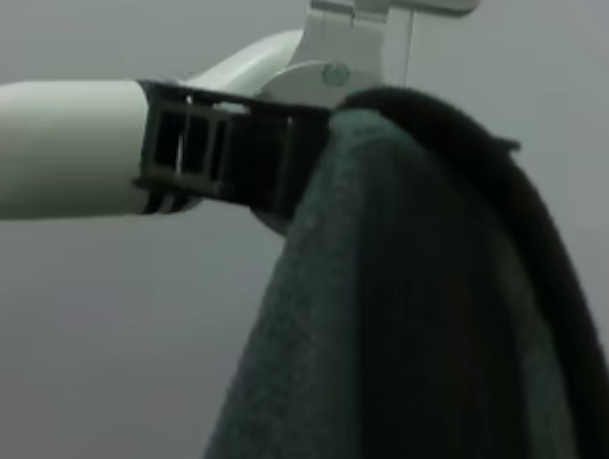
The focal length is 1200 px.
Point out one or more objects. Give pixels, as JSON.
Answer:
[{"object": "towel", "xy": [411, 394]}]

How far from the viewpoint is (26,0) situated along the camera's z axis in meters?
0.68

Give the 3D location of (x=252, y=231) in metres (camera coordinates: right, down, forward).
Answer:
(-0.030, 0.001, 0.694)

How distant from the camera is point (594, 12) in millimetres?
703

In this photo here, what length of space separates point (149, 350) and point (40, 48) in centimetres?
18.2

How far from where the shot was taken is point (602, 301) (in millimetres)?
698

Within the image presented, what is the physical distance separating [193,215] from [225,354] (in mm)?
81

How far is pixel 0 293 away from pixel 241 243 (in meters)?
0.14

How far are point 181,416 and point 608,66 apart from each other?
32.0cm

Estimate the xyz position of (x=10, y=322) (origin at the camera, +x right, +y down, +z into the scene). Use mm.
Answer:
(-164, 52, 684)

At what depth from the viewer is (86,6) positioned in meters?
0.69

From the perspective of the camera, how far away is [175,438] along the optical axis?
0.69 meters

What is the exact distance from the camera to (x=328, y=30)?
17.07 inches

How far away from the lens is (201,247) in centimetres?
69.0

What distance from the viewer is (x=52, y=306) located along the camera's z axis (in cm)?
68.5
